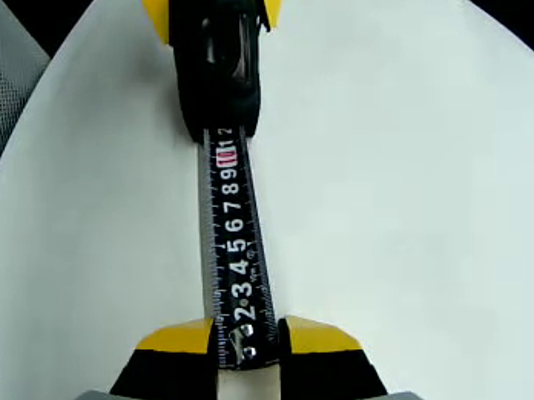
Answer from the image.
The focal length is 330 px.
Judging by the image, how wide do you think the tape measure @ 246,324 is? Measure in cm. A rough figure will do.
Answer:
Around 2 cm, I'd say.
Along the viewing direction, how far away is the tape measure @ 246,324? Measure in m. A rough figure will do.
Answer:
Depth: 0.11 m.
